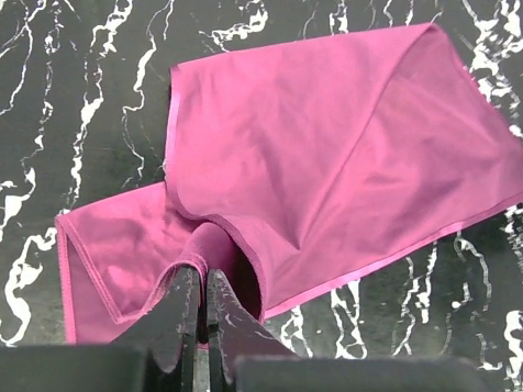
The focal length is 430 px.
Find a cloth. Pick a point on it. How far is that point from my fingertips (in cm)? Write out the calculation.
Where the fingertips would meet: at (207, 278), depth ~ 14.9 cm
Cloth: at (324, 155), depth ~ 39.0 cm
Ahead = object depth - fingertip depth = 39.0 - 14.9 = 24.1 cm
Right of the fingertips ~ 10.4 cm
Down from the fingertips ~ -8.1 cm
Straight-line distance = sqrt(ahead**2 + right**2 + down**2) = sqrt(24.1**2 + 10.4**2 + (-8.1)**2) = 27.5 cm
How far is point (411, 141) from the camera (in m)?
0.411
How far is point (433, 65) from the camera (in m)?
0.431
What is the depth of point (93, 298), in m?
0.349
